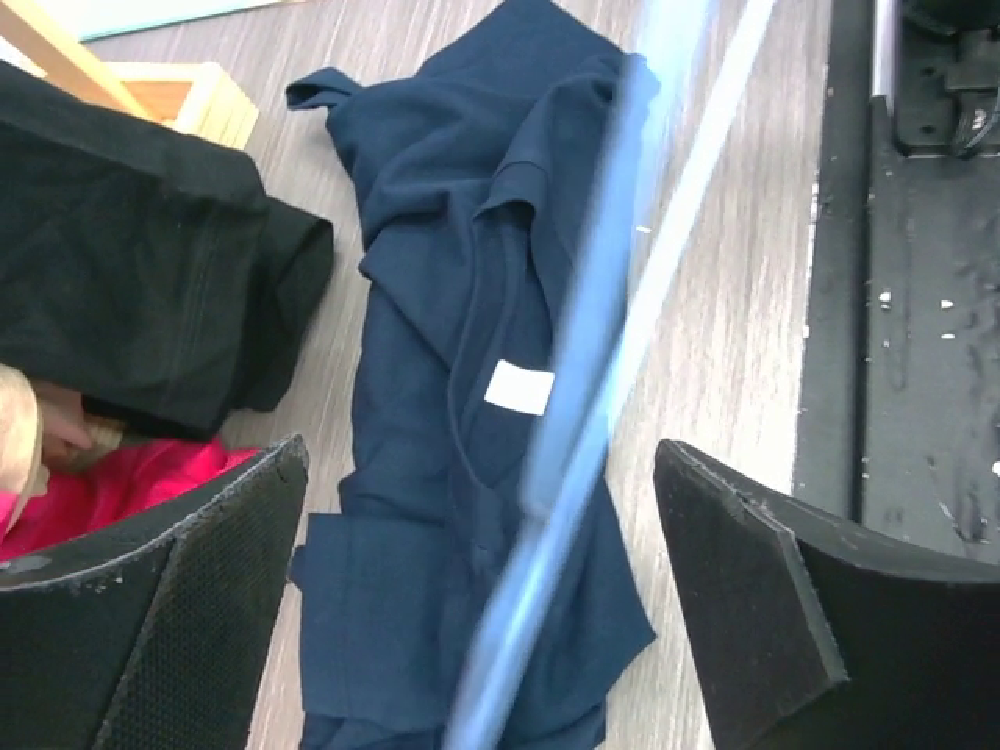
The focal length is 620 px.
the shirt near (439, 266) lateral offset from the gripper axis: Left: 1.1 in
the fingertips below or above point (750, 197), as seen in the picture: Below
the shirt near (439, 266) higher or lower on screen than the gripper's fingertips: Higher
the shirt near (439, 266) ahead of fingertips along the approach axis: 7.0 in
